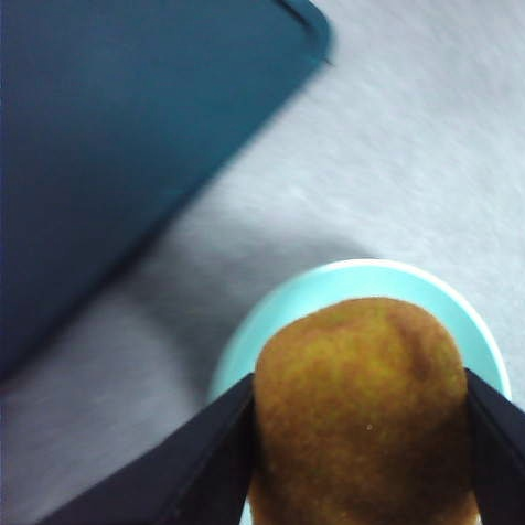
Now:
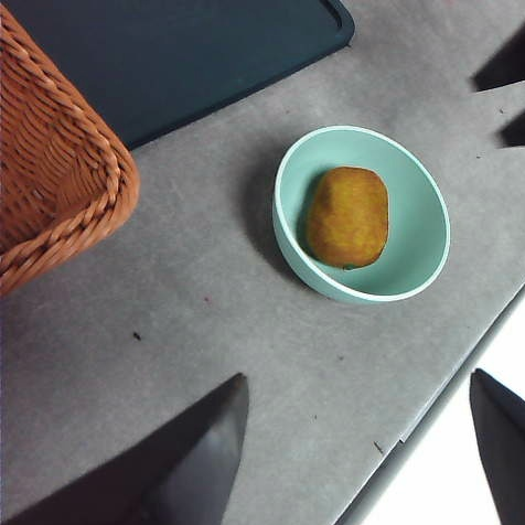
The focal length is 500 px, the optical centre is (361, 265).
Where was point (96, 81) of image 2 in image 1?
out of view
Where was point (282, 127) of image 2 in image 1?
[248, 236]
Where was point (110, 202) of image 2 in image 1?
out of view
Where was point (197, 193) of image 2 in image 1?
[140, 388]
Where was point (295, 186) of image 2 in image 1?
hidden
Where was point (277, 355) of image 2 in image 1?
out of view
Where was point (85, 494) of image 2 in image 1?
on the gripper
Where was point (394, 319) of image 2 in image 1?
hidden
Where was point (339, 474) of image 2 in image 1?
out of view
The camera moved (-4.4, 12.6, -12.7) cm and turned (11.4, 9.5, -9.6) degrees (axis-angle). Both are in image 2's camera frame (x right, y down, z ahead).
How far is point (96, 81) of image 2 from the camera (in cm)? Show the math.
Same point in image 1: out of view, so can't triangulate
Depth ≈ 31.7 cm
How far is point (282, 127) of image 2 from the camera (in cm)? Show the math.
Same point in image 1: (248, 236)
Lens distortion: small
With the camera's turn undone = (248, 236) rotated by (-11.4, -9.5, 9.6) degrees = (154, 310)
Shift in y = 310 - 127 = 183 px
Pixels from centre = 310 - 265 = 45 px
Depth = (focal length × move down - pixels from centre × move ahead) / shift = (500 × 12.6 - 45 × (-12.7)) / 183 = (6300 - (-571.5)) / 183 = 6871.5 / 183 = 37.5 cm
